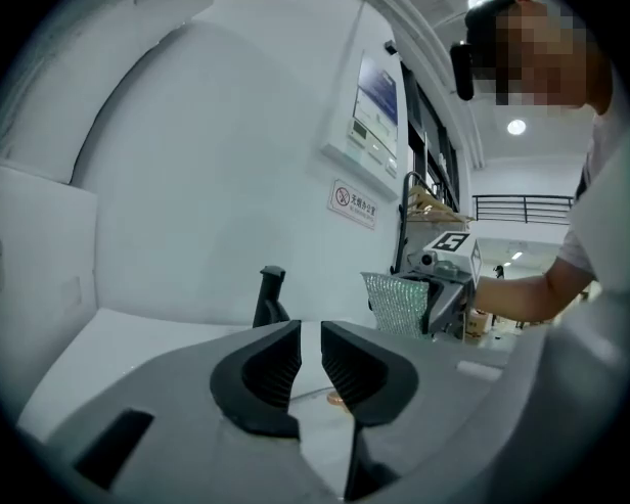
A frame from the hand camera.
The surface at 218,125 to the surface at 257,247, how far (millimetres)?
About 326 mm apart.
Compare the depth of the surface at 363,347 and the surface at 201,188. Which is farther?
The surface at 201,188 lies farther out.
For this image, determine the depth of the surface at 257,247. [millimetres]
Somewhere near 372 mm.
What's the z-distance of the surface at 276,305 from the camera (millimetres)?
It's 260 mm away.
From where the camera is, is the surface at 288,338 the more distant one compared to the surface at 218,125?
No.
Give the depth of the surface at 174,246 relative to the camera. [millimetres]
264 mm, roughly.
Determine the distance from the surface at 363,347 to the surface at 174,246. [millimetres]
roughly 384 mm
